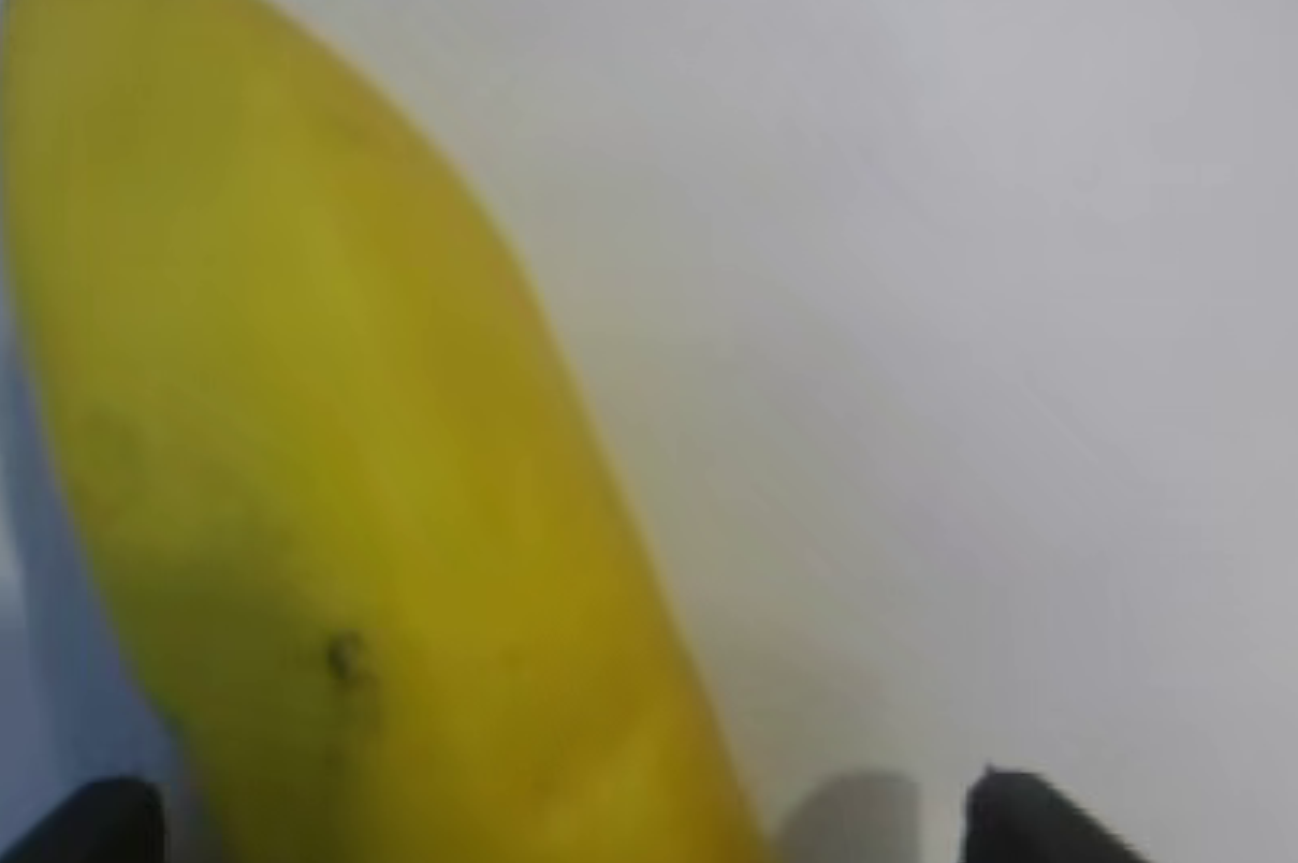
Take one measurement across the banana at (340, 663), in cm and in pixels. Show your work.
Real size ≈ 3.0 cm
Opposite edges: (178, 734), (636, 535)
Size in the image = √((636 − 178)² + (734 − 535)²) = 499 px
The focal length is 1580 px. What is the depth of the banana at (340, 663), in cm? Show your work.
Distance = focal length × real size / size in the image = 1580 × 3.0 / 499 = 9.5 cm
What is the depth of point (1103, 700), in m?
0.134
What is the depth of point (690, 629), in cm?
12.9
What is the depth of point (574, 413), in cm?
10.1
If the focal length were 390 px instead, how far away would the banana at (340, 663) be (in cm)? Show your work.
Distance = focal length × real size / size in the image = 390 × 3.0 / 499 = 2.3 cm
